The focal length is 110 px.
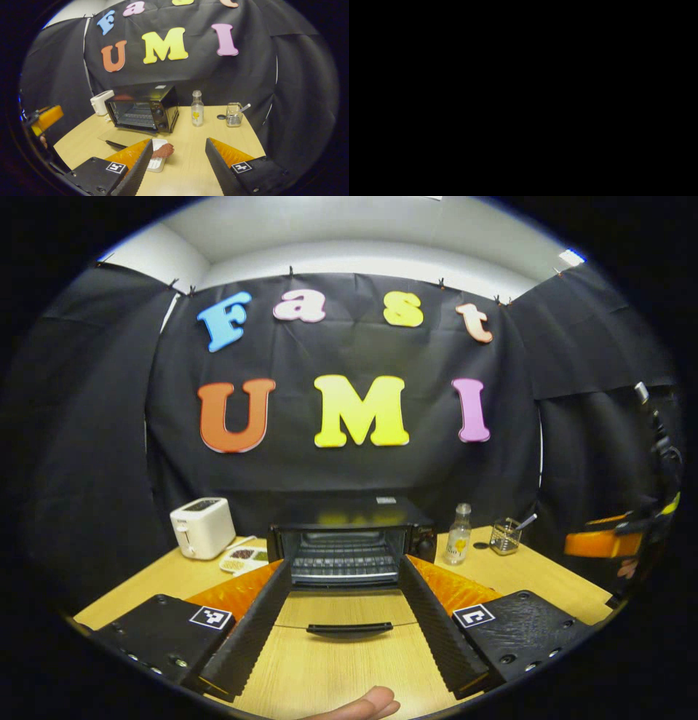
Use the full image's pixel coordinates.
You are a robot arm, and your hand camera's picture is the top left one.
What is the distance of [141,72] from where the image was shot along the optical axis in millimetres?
826

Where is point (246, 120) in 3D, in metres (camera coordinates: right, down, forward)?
(0.394, 0.143, 0.488)

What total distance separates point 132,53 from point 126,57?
7.0 centimetres

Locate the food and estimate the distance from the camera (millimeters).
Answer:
[163, 151], 284 millimeters

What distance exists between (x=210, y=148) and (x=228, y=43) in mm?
784

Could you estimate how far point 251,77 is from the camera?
64.6 centimetres

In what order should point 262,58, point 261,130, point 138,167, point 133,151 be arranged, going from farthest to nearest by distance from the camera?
1. point 261,130
2. point 262,58
3. point 133,151
4. point 138,167

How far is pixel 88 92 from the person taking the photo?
2.918ft

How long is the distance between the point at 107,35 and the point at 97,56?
0.266 m

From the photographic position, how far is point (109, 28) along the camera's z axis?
26.38 inches

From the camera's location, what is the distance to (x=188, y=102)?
846 millimetres

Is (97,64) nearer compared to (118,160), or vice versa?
(118,160)

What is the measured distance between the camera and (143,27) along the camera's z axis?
2.225 ft

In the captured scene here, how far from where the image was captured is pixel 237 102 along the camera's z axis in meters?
0.743

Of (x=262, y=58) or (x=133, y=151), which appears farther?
(x=262, y=58)

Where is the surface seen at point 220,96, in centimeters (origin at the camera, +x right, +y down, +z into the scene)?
(35.2, -1.3, 76.8)

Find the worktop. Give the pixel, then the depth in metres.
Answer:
(194, 163), 0.306 metres

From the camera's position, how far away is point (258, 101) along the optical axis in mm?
681

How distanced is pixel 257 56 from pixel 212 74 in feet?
1.362
